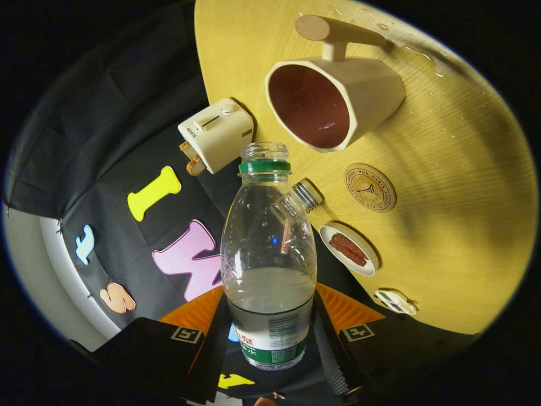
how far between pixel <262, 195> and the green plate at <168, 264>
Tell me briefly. I don't see a green plate.
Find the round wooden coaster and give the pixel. <369, 186>
